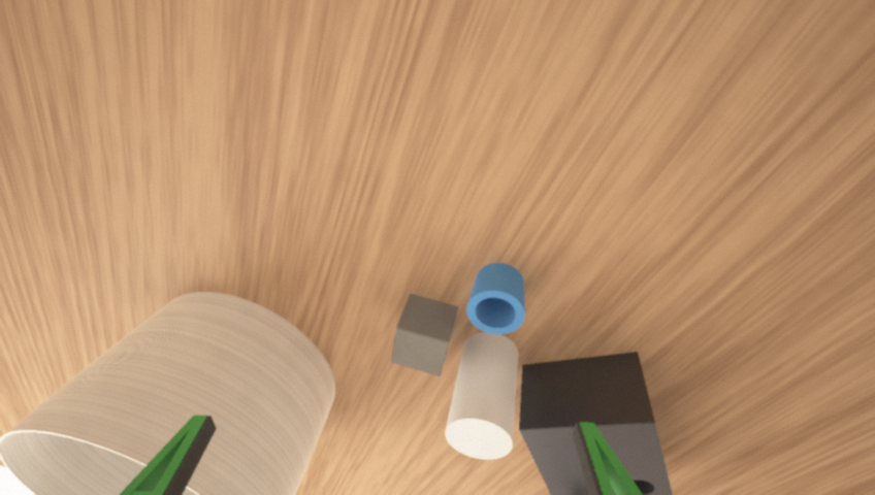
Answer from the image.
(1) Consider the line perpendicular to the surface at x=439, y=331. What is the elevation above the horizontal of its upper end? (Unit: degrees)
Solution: 0°
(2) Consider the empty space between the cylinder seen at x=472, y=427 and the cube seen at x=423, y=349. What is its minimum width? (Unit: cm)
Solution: 1.0cm
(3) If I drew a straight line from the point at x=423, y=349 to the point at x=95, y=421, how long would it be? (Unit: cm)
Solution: 17.1cm
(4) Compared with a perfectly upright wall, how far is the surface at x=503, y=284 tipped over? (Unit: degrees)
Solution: 3°
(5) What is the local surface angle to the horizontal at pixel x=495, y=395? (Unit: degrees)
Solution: 90°
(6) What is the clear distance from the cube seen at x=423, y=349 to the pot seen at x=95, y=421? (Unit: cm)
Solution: 7.7cm
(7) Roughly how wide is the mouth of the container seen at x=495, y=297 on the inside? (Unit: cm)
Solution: 2.2cm
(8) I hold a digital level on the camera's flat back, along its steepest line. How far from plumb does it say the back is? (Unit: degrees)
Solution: 54°
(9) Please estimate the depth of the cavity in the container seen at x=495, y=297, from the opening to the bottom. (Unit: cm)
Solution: 2.3cm
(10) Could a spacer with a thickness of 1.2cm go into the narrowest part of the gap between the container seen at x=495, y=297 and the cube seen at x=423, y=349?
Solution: yes
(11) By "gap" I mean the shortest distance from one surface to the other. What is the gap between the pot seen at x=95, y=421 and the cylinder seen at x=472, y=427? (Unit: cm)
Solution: 10.7cm
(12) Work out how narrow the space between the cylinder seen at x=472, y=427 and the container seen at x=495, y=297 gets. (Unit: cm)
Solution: 2.6cm
